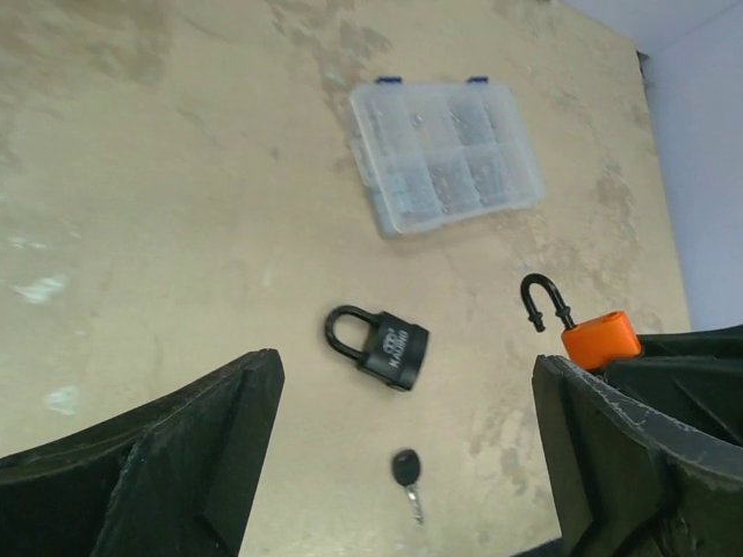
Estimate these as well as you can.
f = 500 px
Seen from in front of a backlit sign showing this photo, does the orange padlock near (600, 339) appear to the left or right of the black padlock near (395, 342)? Right.
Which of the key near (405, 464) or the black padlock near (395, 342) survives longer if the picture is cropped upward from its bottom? The black padlock.
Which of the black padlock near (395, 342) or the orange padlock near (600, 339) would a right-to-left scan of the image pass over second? The black padlock.
